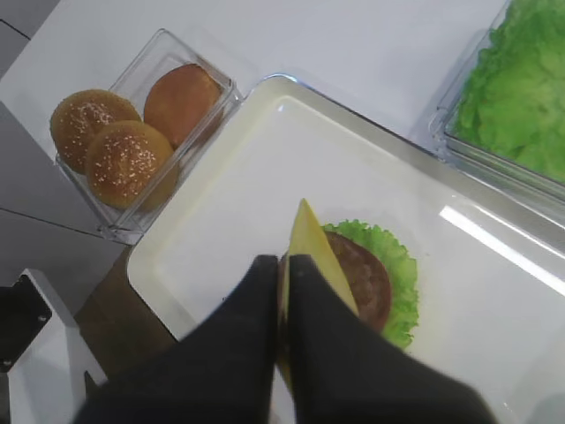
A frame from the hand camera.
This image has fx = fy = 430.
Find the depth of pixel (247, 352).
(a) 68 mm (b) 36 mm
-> (a)
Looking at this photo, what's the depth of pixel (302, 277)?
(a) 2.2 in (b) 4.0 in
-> (b)
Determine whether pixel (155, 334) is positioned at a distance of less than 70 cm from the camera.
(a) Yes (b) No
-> (b)
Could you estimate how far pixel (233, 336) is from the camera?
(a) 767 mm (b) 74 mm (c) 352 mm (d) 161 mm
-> (b)
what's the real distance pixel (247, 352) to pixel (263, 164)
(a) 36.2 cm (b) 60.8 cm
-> (a)
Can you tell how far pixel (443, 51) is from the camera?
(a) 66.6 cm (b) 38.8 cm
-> (b)
